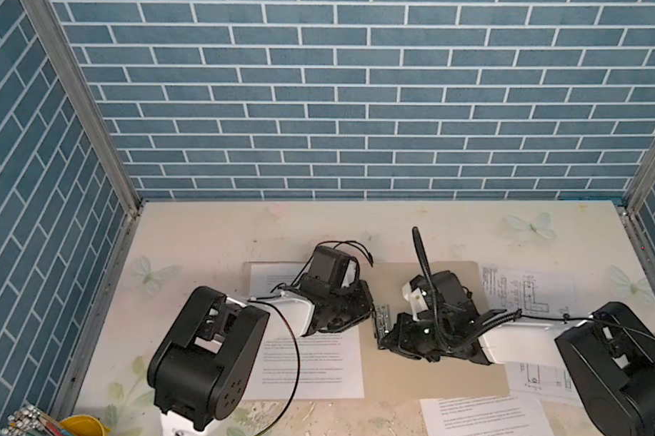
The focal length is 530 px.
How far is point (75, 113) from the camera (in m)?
1.05
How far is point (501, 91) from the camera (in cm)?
105.6
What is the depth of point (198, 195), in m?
1.29
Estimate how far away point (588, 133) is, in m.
1.14
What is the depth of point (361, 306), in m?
0.94
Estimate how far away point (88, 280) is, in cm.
109.4
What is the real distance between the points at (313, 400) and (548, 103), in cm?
75.2
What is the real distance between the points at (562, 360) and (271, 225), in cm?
78.6
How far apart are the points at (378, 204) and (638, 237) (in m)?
0.62
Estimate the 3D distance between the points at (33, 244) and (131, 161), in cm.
35.7
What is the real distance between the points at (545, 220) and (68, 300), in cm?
102.5
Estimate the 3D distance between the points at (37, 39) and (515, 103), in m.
0.90
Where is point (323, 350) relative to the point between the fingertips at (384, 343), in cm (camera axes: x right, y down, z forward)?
-11.4, 1.1, -0.6
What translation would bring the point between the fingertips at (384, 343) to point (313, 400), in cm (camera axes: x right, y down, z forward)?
-12.8, 9.0, -6.0
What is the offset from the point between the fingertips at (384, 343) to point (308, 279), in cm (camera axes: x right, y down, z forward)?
-12.9, -12.8, -13.1
